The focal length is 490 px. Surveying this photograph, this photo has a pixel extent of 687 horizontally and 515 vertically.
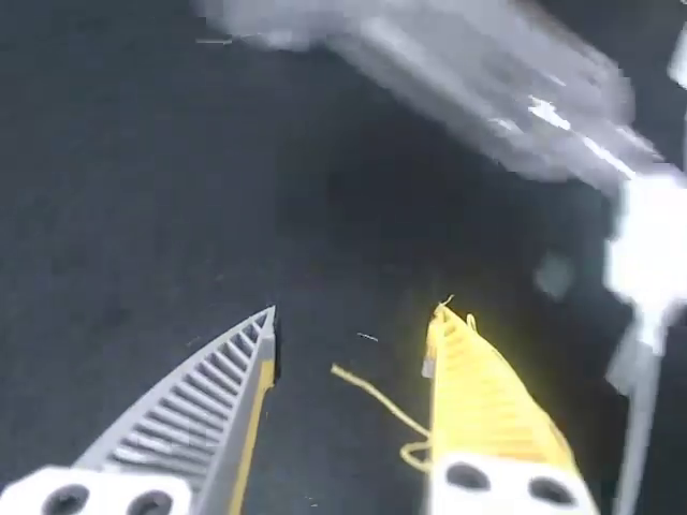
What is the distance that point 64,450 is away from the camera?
19.7 cm

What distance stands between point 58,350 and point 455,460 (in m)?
0.177

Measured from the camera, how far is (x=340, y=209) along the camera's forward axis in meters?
0.185

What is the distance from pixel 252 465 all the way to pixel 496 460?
0.434 feet

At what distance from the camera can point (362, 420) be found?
18.3 cm

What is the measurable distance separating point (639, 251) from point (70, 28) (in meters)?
0.236

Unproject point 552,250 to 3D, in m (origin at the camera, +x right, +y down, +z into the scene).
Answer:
(0.080, 0.000, 0.178)

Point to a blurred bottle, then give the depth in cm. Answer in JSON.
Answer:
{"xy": [483, 86], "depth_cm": 17.9}

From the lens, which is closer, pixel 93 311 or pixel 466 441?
pixel 466 441

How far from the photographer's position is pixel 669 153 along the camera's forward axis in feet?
0.567

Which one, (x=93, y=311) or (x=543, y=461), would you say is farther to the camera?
(x=93, y=311)

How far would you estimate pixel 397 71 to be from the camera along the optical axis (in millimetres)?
183

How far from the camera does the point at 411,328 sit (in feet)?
0.594

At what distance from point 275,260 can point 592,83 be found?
0.434 ft

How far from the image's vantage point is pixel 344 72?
186mm

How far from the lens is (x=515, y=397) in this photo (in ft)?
0.318

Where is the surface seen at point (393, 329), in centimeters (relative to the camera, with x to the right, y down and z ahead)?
(2.3, 2.9, 18.2)
